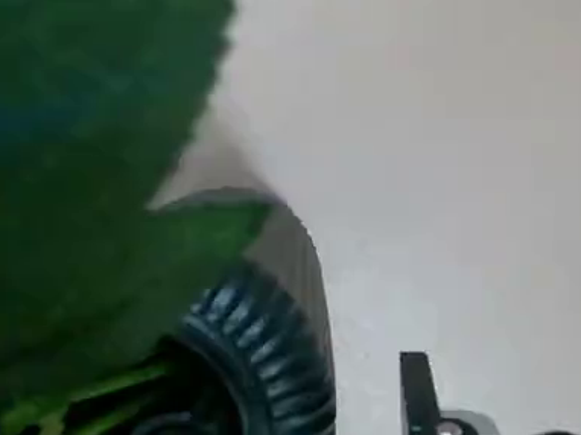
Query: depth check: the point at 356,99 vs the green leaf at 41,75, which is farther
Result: the point at 356,99
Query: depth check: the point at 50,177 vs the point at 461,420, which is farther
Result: the point at 50,177
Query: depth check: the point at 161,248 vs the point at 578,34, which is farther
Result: the point at 578,34
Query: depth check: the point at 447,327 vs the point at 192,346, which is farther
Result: the point at 447,327
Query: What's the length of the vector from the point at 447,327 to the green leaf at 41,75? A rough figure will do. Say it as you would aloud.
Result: ten inches
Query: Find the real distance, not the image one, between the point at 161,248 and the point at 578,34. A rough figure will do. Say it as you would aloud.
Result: twelve inches
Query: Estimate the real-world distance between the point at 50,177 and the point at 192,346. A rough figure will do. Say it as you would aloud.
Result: six inches
